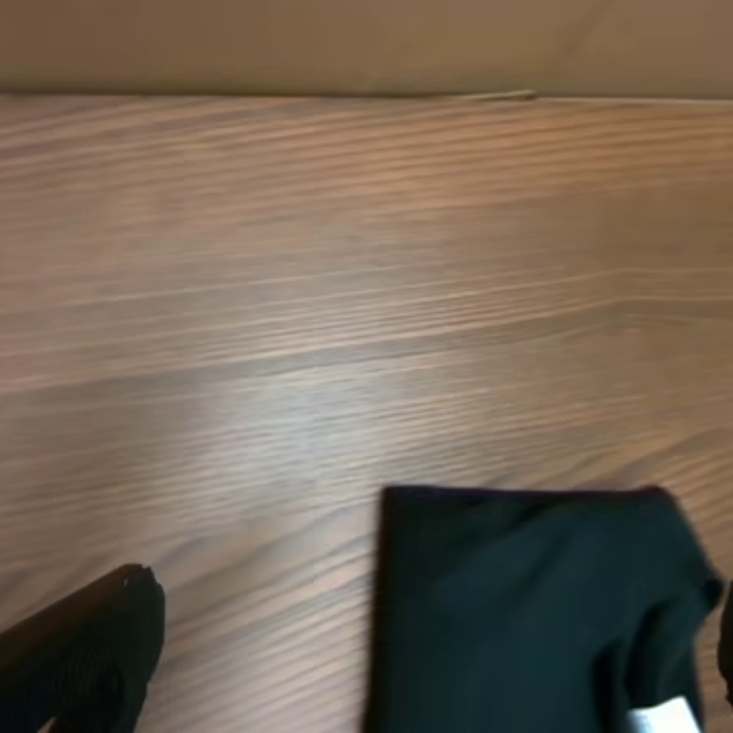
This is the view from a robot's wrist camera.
* **claw tip to the dark garment at (550, 587) distance:** 0.337 metres
